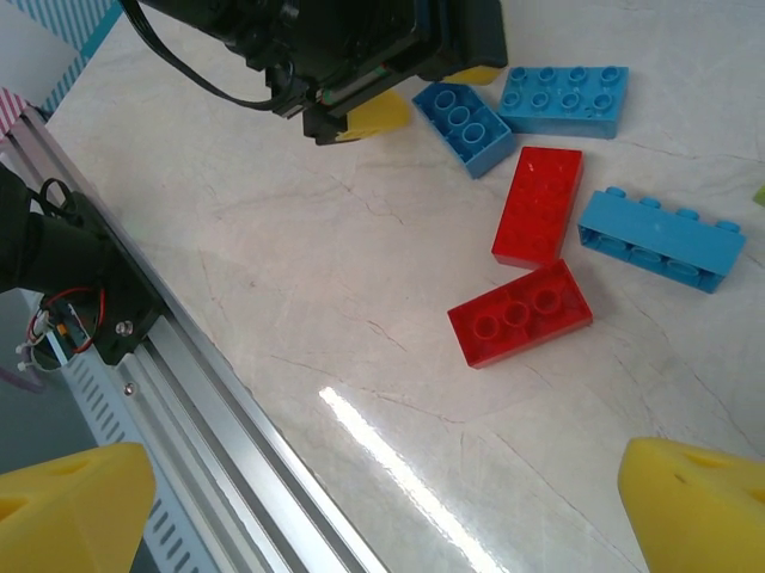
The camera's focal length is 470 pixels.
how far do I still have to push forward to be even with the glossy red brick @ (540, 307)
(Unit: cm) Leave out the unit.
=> 13.5
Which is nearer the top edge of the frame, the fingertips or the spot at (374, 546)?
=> The fingertips.
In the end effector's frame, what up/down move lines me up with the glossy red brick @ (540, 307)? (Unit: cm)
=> 3.8 down
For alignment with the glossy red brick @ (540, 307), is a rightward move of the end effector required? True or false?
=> True.
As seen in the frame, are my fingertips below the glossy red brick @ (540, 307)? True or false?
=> True.
